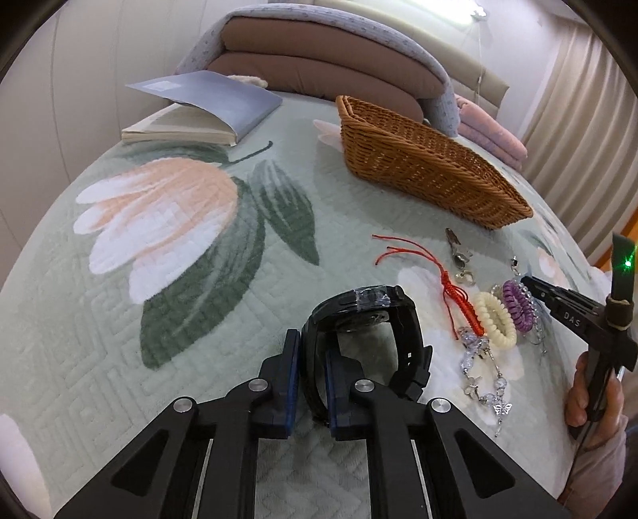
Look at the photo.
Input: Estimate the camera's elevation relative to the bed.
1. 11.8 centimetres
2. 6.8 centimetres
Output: 1. 11.8 centimetres
